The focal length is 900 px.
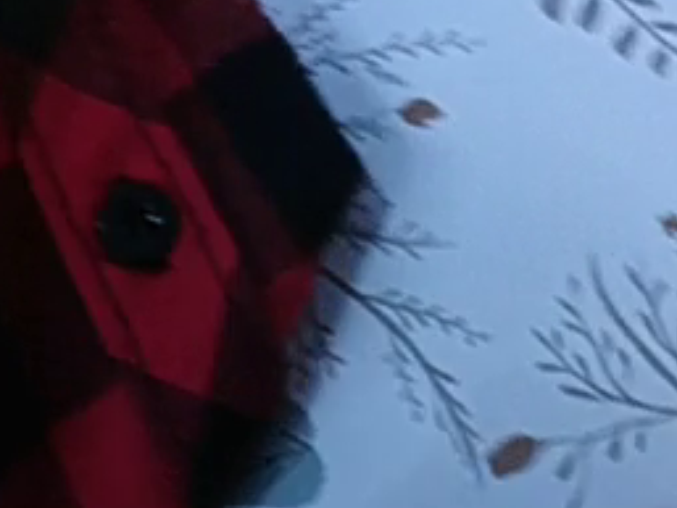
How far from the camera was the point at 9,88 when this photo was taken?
12.6 cm

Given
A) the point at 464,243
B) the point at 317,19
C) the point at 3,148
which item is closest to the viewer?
the point at 3,148

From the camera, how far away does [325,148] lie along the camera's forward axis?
144 millimetres

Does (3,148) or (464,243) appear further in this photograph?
(464,243)

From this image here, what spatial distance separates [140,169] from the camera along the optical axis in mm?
134

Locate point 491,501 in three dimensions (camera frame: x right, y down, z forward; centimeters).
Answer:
(2.3, 3.8, 13.3)

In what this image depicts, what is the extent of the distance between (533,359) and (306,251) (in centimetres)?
3.9

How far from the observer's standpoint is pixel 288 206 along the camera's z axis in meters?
0.138

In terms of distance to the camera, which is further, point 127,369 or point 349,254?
point 349,254

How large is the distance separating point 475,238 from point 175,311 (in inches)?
1.97

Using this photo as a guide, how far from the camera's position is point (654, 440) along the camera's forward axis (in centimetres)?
12.8

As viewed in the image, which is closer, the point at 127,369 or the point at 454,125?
the point at 127,369

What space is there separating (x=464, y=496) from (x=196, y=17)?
9.1cm

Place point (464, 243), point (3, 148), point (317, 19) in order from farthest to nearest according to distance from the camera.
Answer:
point (317, 19)
point (464, 243)
point (3, 148)

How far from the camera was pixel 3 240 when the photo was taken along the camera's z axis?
0.398 ft

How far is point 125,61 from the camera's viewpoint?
13.8 centimetres

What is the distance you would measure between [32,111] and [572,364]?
91mm

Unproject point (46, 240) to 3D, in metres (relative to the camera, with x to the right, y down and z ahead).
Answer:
(-0.042, -0.002, 0.126)

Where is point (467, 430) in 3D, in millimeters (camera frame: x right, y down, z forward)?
(20, 28, 137)

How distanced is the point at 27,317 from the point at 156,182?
2.8cm

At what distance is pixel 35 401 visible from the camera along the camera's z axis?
121mm

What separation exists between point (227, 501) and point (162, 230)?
0.156 ft

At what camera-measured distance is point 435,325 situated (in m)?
0.144
